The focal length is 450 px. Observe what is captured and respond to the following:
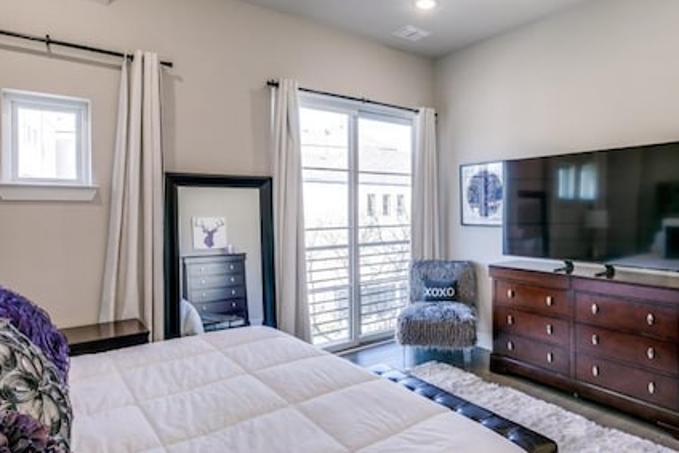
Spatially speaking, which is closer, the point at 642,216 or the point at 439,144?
the point at 642,216

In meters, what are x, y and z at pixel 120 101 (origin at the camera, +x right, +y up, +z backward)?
(-1.41, 0.84, -3.19)

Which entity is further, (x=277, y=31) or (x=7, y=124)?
(x=277, y=31)

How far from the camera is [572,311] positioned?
303 cm

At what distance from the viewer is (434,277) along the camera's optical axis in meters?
4.26

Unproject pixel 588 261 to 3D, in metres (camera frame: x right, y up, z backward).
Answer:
(1.86, -0.26, -3.11)

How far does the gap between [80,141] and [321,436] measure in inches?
106

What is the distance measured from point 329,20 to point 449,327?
9.45ft

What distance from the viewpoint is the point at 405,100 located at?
15.1 ft

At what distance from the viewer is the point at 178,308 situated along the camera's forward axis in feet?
11.1

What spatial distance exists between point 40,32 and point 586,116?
12.6 feet

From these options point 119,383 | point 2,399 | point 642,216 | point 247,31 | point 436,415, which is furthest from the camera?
point 247,31

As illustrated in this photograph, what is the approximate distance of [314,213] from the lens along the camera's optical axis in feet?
13.7

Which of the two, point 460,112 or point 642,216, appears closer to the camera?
point 642,216

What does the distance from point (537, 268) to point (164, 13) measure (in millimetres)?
3494

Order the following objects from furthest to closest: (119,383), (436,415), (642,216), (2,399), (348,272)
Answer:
(348,272) → (642,216) → (119,383) → (436,415) → (2,399)

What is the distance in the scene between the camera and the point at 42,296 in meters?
3.05

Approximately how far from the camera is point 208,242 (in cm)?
354

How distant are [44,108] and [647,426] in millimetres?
4306

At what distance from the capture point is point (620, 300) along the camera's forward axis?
8.96 feet

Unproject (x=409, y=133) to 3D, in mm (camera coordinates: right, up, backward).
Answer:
(771, 999, -4700)

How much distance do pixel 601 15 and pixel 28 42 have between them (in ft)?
12.9

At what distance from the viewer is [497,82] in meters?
4.09
